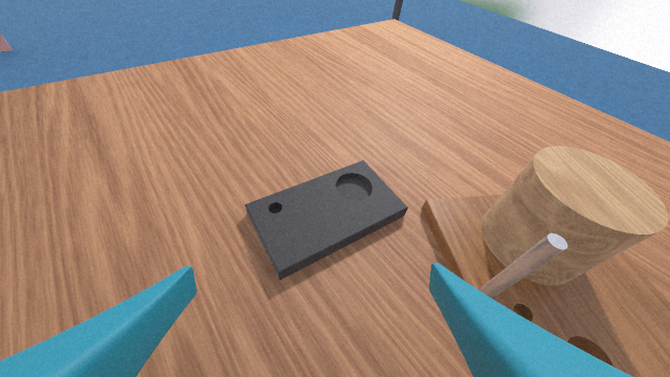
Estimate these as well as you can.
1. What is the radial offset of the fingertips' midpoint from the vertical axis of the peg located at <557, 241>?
8.8 cm.
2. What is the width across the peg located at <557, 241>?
0.7 cm.
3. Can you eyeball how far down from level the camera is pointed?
48°.
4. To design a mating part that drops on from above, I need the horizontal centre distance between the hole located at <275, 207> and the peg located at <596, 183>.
15.0 cm.
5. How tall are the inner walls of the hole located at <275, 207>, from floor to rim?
0.6 cm.
